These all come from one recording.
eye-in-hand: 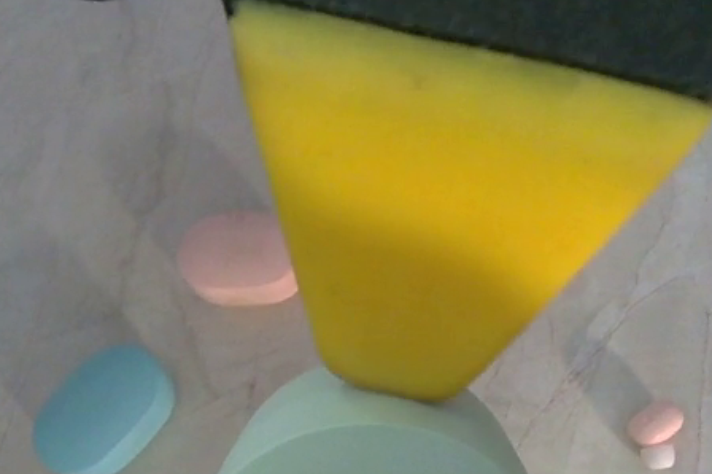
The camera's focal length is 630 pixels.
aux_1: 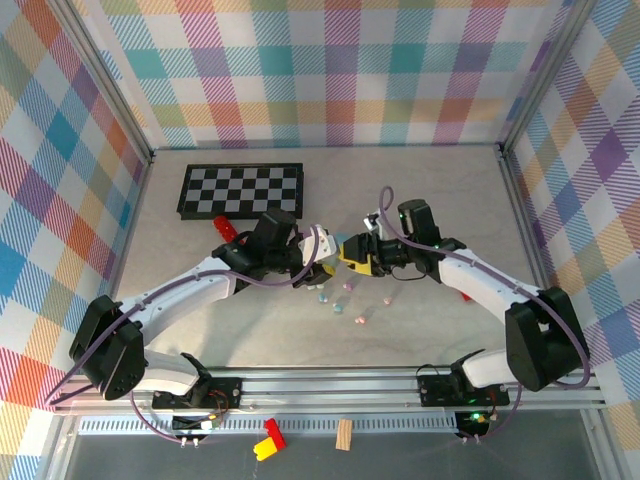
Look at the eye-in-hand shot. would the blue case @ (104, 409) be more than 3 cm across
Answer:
Yes
